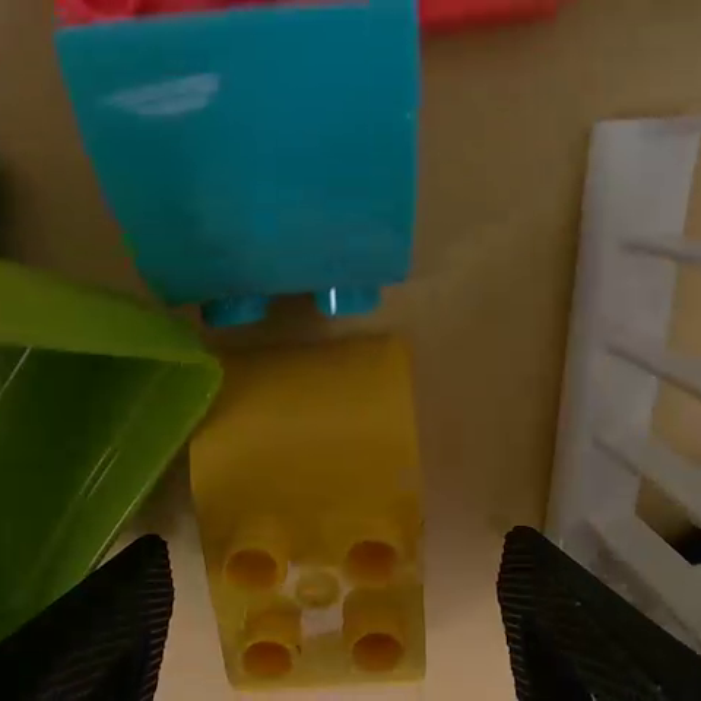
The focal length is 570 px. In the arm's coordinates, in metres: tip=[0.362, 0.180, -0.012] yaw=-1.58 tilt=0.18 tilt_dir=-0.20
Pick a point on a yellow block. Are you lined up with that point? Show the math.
Yellow block: at (313, 468)
Where the gripper would land: (338, 562)
Error right in the image ≈ -0.004 m
Error up in the image ≈ 0.024 m
Image right, in the arm's axes = (cos(yaw), sin(yaw)) = (cos(-1.58), sin(-1.58)) = (-0.009, -1.000)
Image up, in the arm's axes = (-sin(yaw), cos(yaw)) = (1.000, -0.009)
Move = error right × image right + error up × image up = -0.004 × (-0.009, -1.000) + 0.024 × (1.000, -0.009) = (0.024, 0.004) m
Target = tip + move = (0.362, 0.180) + (0.024, 0.004) = (0.386, 0.184) m
Length of the move = √(0.024² + 0.004²) = 0.024 m
Lined up (within 0.02 m)? 0.024 ≥ 0.02, so no
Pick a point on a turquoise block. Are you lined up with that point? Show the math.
Turquoise block: at (266, 159)
Where the gripper would land: (338, 562)
Error right in the image ≈ -0.009 m
Error up in the image ≈ 0.063 m
Image right, in the arm's axes = (cos(yaw), sin(yaw)) = (cos(-1.58), sin(-1.58)) = (-0.009, -1.000)
Image up, in the arm's axes = (-sin(yaw), cos(yaw)) = (1.000, -0.009)
Move = error right × image right + error up × image up = -0.009 × (-0.009, -1.000) + 0.063 × (1.000, -0.009) = (0.063, 0.008) m
Target = tip + move = (0.362, 0.180) + (0.063, 0.008) = (0.425, 0.188) m
Length of the move = √(0.063² + 0.008²) = 0.064 m
Lined up (within 0.02 m)? 0.064 ≥ 0.02, so no
